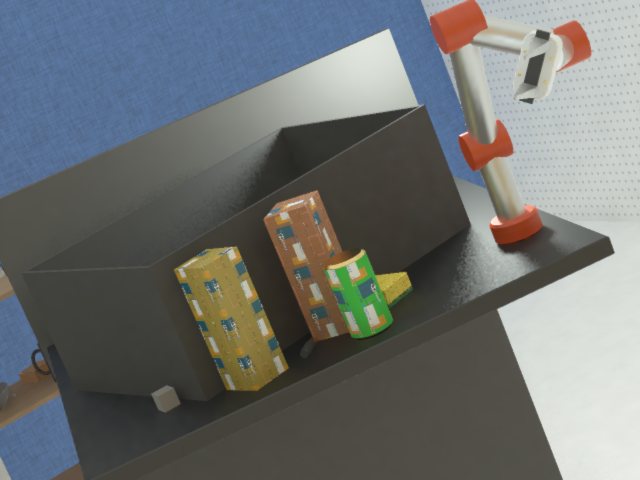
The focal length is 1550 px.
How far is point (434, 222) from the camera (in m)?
2.574
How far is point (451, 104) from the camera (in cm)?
584.1
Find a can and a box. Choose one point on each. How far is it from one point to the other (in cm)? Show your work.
Can: pixel (358, 293), depth: about 224.8 cm
Box: pixel (306, 259), depth: about 230.6 cm
Offset in the image plane: about 9.0 cm
Depth offset = 230.6 - 224.8 = 5.8 cm
Straight-line distance = sqrt(offset in the image plane^2 + depth offset^2) = sqrt(9.0^2 + 5.8^2) = 10.7 cm
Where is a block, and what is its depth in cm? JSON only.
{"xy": [166, 398], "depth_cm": 231.3}
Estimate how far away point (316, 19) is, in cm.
553.0
